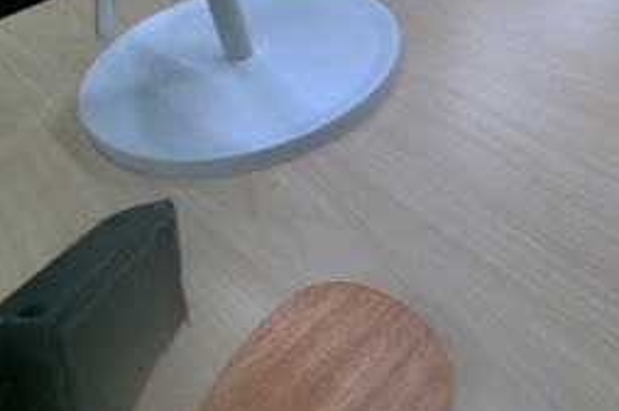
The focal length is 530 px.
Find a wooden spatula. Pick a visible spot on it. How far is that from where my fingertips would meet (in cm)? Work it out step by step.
Where the fingertips would meet: at (400, 221), depth ≈ 11.2 cm
Wooden spatula: at (321, 409), depth ≈ 18.1 cm
Ahead = object depth − fingertip depth = 18.1 − 11.2 = 6.9 cm
Right of the fingertips ≈ -2.1 cm
Down from the fingertips ≈ 6.8 cm
Distance = √(ahead² + right² + down²) = √(6.9² + (-2.1)² + 6.8²) = 9.9 cm
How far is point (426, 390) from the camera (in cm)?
18.1
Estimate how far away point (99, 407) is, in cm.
6.7
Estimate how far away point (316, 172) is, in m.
0.28
